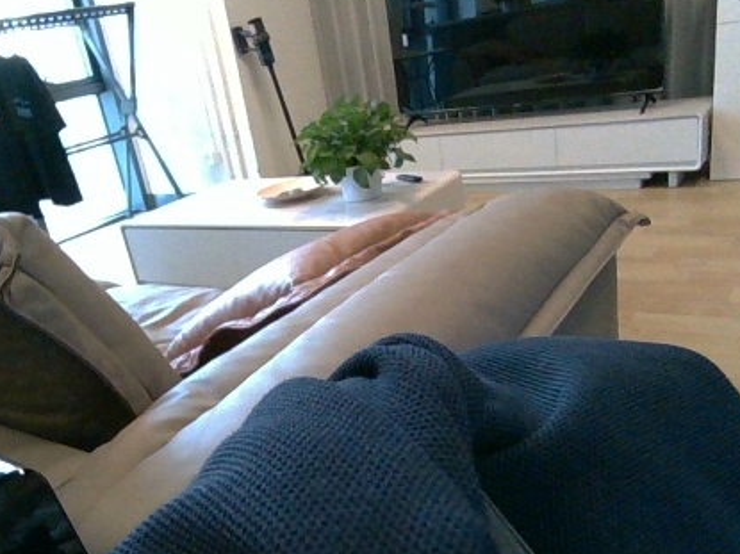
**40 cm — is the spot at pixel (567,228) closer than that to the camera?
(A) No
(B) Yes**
A

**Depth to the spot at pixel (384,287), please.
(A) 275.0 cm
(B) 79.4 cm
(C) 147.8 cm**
B

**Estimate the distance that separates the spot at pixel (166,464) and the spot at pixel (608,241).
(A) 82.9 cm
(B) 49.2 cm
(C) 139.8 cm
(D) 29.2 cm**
A

